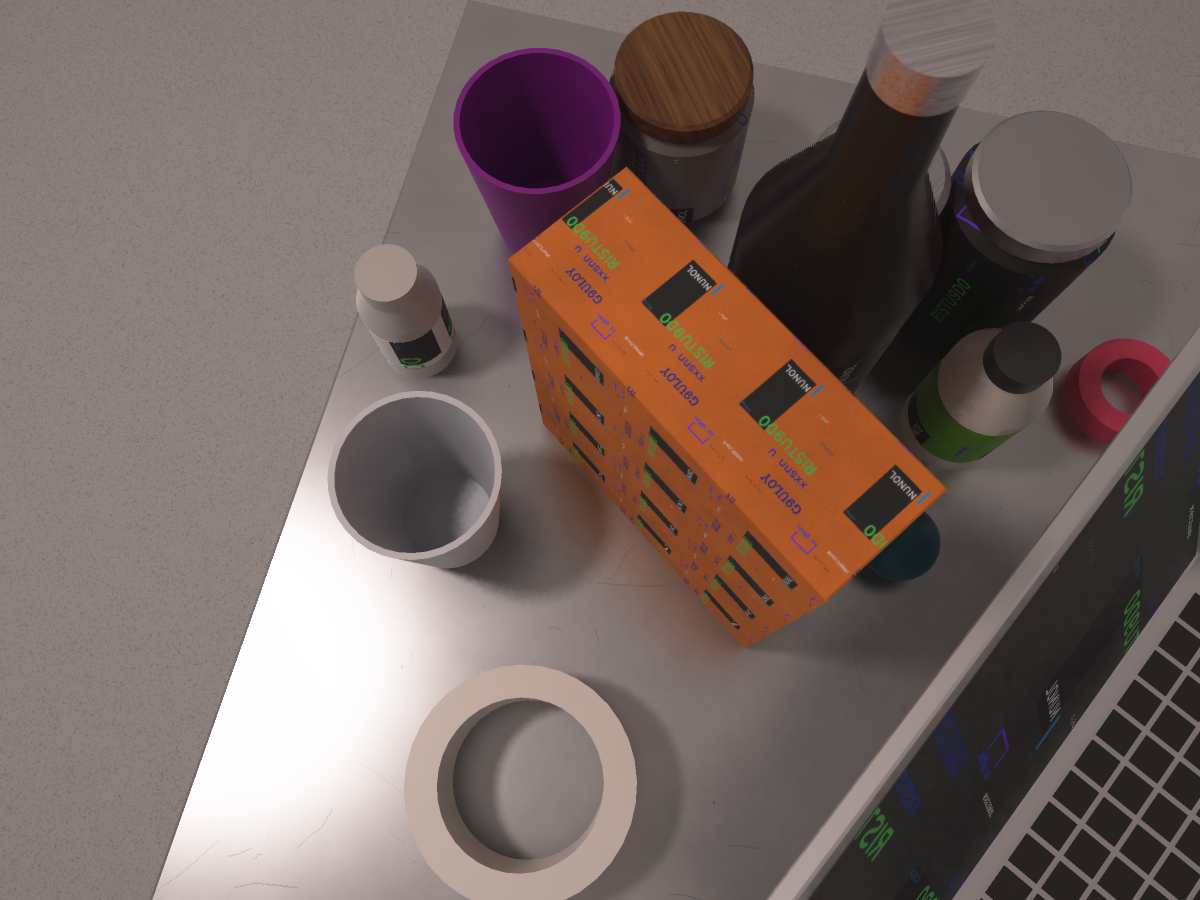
| the bottle at pixel 981,394 observed depth | 45.8 cm |
| the cup at pixel 536,137 depth estimate | 54.9 cm |
| lens-to-box at pixel 706,413 distance | 33.7 cm |
| the spot at pixel 969,298 depth value | 48.7 cm |
